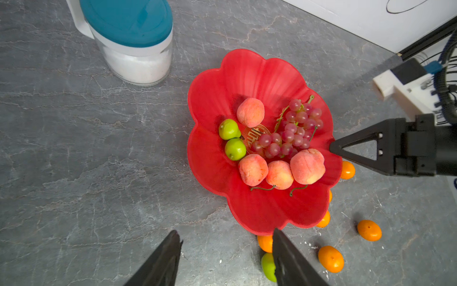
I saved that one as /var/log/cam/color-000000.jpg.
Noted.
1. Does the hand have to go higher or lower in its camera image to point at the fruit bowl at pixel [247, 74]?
Up, in its own frame.
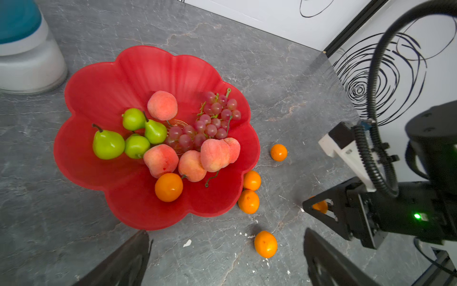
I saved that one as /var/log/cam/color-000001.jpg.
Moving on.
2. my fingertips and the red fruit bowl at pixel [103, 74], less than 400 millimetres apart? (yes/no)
yes
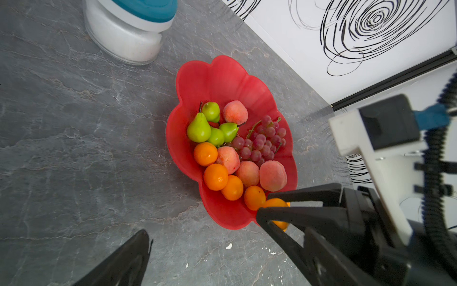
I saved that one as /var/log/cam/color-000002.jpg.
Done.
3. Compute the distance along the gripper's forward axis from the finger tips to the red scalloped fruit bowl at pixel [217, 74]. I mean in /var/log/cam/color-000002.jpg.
Around 219 millimetres to go.
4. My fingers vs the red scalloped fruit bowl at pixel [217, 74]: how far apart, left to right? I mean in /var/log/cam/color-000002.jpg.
12 millimetres left, roughly.
